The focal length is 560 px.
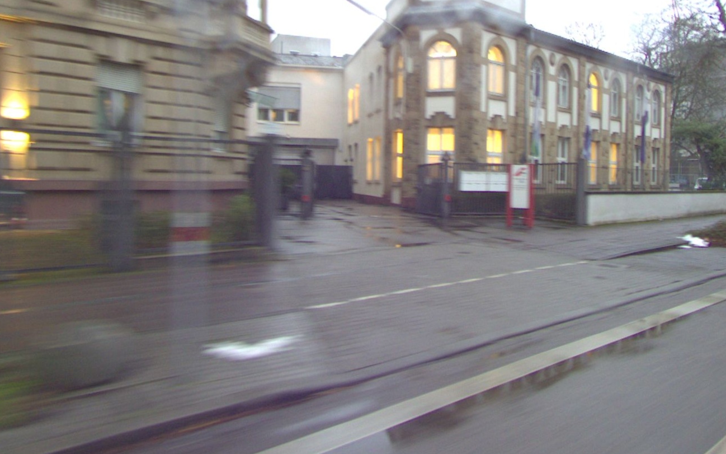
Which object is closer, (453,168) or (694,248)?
(694,248)

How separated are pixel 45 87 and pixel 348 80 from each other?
26.3m

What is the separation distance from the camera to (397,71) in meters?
25.6

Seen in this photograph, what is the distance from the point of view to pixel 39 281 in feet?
23.9

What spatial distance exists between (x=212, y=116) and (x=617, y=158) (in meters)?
24.4

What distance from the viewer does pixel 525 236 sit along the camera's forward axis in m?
13.8

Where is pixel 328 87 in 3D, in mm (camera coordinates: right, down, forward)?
(-2427, -9364, 38066)

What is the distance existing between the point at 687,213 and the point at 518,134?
23.7 ft

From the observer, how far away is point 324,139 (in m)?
38.0

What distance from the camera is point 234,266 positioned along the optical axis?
29.2 feet

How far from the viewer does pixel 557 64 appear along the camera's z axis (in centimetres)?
2617

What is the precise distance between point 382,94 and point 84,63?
17.0 meters

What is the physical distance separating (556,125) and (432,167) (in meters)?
10.1

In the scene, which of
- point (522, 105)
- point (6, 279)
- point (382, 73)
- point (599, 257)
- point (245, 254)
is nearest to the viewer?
point (6, 279)

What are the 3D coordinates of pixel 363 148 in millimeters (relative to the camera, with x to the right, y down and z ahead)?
(55, -4439, 32182)

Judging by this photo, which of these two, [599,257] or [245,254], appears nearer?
[245,254]

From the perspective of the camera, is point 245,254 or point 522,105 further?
point 522,105

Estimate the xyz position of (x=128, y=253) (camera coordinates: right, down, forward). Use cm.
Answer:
(-344, 37, 822)

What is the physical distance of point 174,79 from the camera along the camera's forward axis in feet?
46.3

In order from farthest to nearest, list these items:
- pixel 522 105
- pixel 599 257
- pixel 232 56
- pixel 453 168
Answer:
pixel 522 105, pixel 453 168, pixel 232 56, pixel 599 257

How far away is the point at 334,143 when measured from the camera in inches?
1503

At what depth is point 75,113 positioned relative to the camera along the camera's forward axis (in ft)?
41.7

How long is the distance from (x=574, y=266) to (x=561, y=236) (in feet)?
13.3
